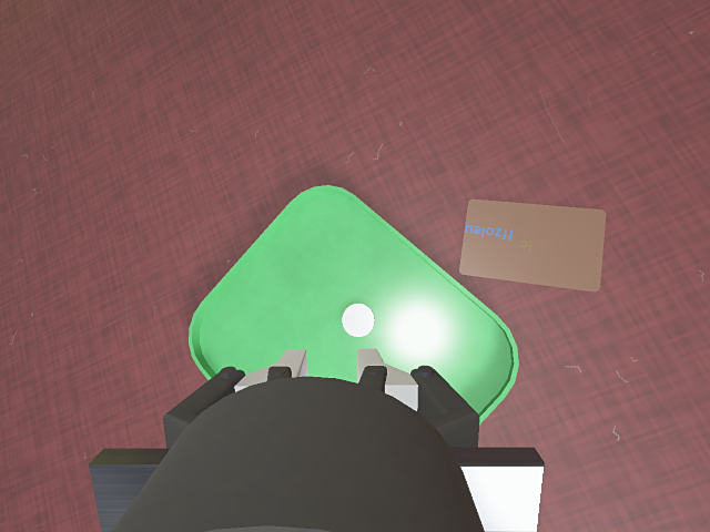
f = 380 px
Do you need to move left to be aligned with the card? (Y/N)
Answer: N
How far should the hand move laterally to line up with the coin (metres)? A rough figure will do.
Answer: right: 0.01 m
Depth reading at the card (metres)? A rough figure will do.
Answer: approx. 0.25 m
